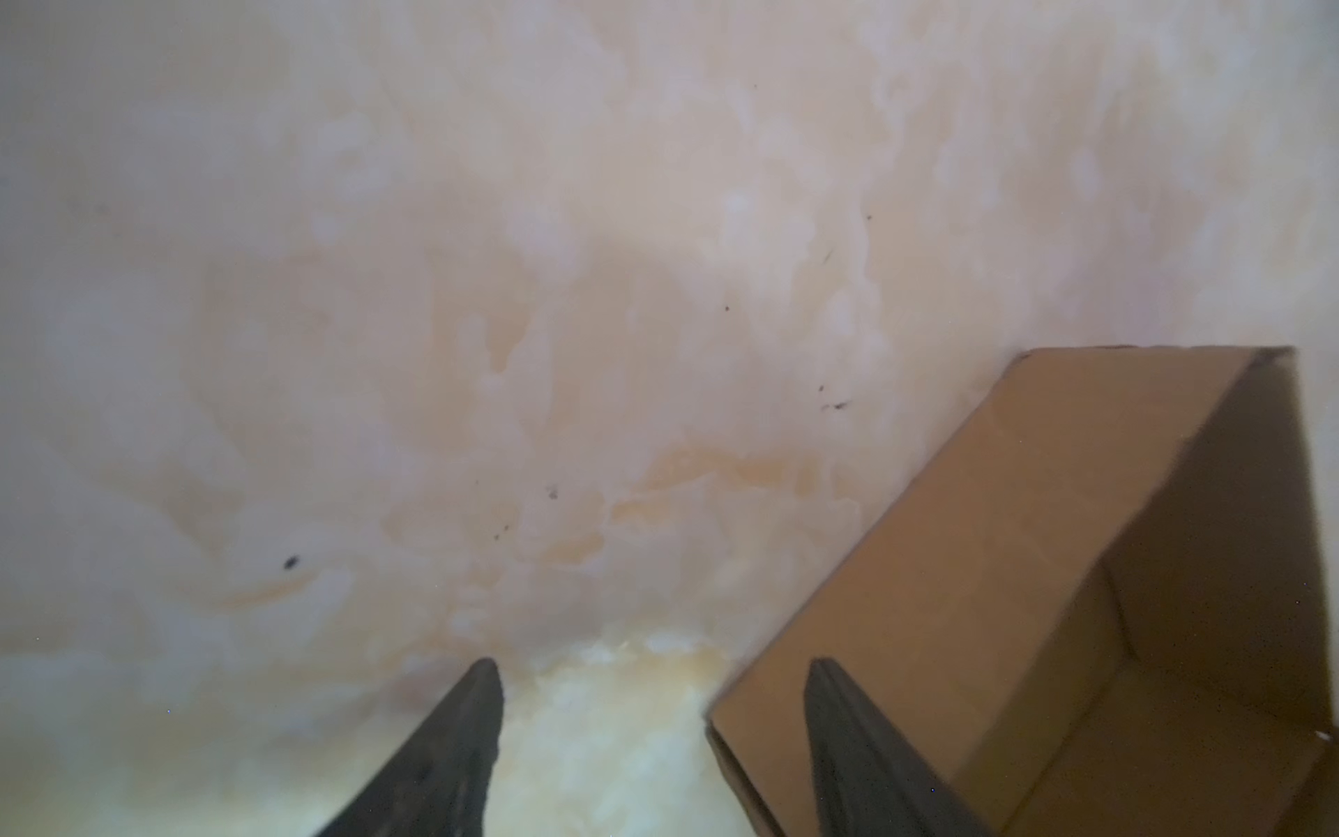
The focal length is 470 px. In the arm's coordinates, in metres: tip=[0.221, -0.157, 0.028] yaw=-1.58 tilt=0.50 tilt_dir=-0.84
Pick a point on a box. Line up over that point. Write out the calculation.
Box: pixel (1048, 559)
Going straight down, the gripper lands at: (623, 626)
Offset right in the picture ≈ 0.090 m
Offset up in the picture ≈ 0.017 m
Picture right, in the arm's axes = (cos(yaw), sin(yaw)) = (cos(-1.58), sin(-1.58)) = (-0.009, -1.000)
Picture up, in the arm's axes = (-sin(yaw), cos(yaw)) = (1.000, -0.009)
Move = offset right × picture right + offset up × picture up = 0.090 × (-0.009, -1.000) + 0.017 × (1.000, -0.009) = (0.016, -0.090) m
Target = tip + move = (0.221, -0.157) + (0.016, -0.090) = (0.237, -0.247) m
Distance to move = √(0.016² + (-0.090)²) = 0.091 m
Lined up before the move (within 0.02 m)? 0.091 ≥ 0.02, so no
